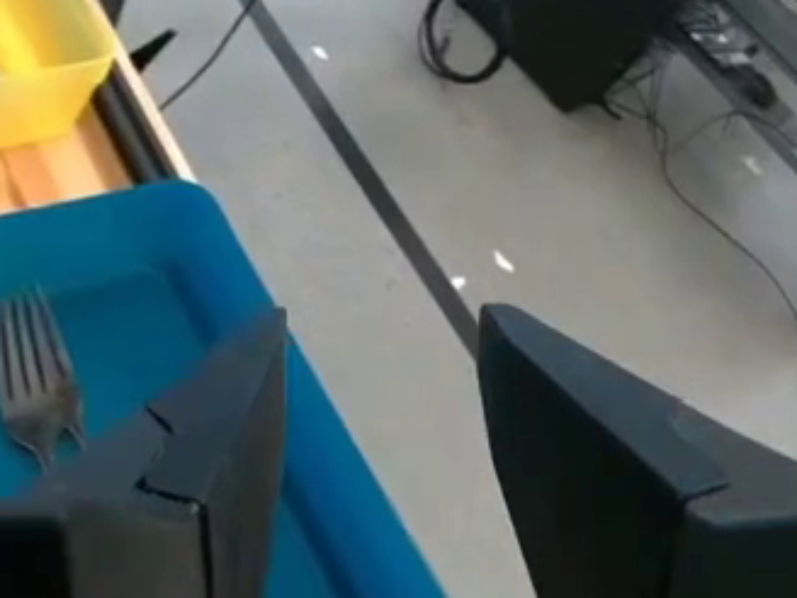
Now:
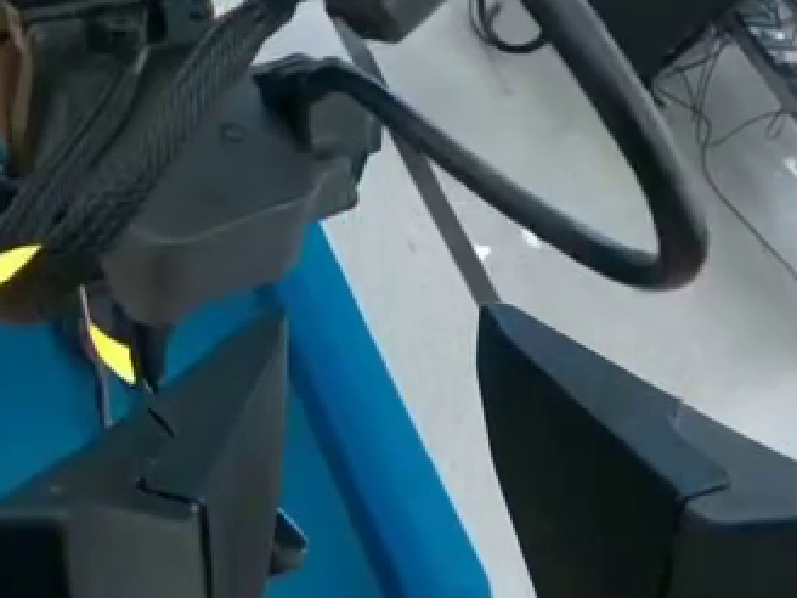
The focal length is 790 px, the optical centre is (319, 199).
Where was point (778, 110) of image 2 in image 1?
[730, 111]
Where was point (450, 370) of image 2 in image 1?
[439, 405]
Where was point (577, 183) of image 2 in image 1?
[544, 204]
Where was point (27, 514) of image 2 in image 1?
on the gripper
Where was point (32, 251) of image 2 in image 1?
moved
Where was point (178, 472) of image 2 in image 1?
on the gripper
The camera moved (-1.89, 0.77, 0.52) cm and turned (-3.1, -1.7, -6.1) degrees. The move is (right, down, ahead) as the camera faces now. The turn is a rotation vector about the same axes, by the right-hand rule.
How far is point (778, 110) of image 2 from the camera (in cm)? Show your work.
In image 1: (730, 111)
Lens distortion: small
With the camera's turn undone = (730, 111) rotated by (3.1, 1.7, 6.1) degrees = (772, 112)
Shift in x = 772 - 778 = -6 px, too small to triangulate
Estimated depth ≈ 271.1 cm
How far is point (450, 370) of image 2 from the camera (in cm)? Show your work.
In image 1: (439, 405)
Lens distortion: small
With the camera's turn undone = (439, 405) rotated by (3.1, 1.7, 6.1) degrees = (441, 373)
Shift in x = 441 - 450 = -9 px, too small to triangulate
Estimated depth ≈ 154.7 cm
